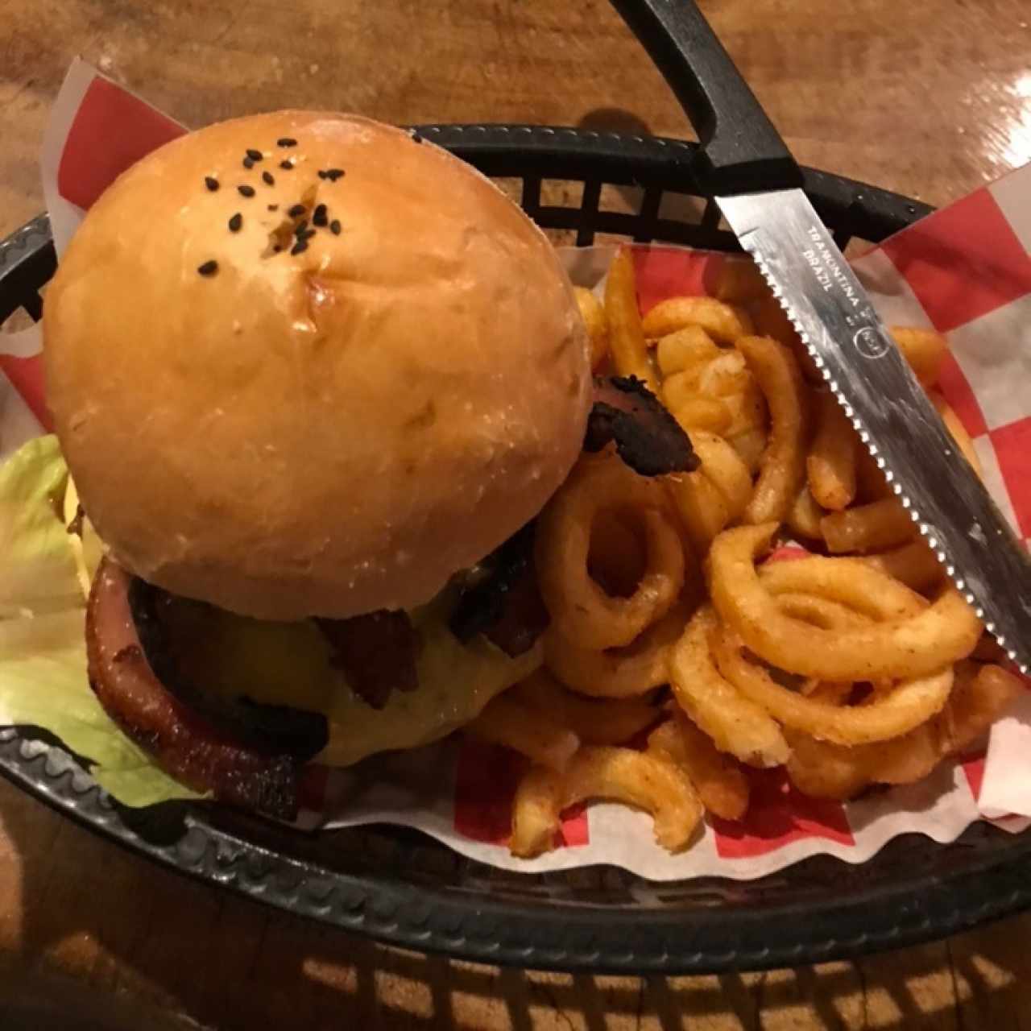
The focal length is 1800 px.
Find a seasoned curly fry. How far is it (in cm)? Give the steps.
Pixel: (823, 645)
Opposite edges: (710, 585), (965, 656)
Apparent size = √((965 − 710)² + (656 − 585)²) = 265 px
Real size ≈ 5.2 cm
Distance = focal length × real size / apparent size = 1800 × 5.2 / 265 = 35.3 cm
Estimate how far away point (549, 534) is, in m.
0.353
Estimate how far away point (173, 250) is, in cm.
31.1
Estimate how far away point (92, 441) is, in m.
0.317
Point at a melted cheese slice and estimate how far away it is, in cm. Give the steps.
Pixel: (328, 688)
Opposite edges: (176, 654), (538, 666)
Apparent size = √((538 − 176)² + (666 − 654)²) = 362 px
Real size ≈ 7.1 cm
Distance = focal length × real size / apparent size = 1800 × 7.1 / 362 = 35.3 cm
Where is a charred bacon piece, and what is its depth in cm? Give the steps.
Pixel: (172, 715)
Opposite edges: (85, 619), (283, 818)
Apparent size = √((283 − 85)² + (818 − 619)²) = 281 px
Real size ≈ 5.4 cm
Distance = focal length × real size / apparent size = 1800 × 5.4 / 281 = 34.6 cm
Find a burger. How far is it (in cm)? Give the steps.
Pixel: (316, 441)
Opposite edges: (286, 817), (342, 117)
Apparent size = √((342 − 286)² + (817 − 117)²) = 702 px
Real size ≈ 12.4 cm
Distance = focal length × real size / apparent size = 1800 × 12.4 / 702 = 31.8 cm
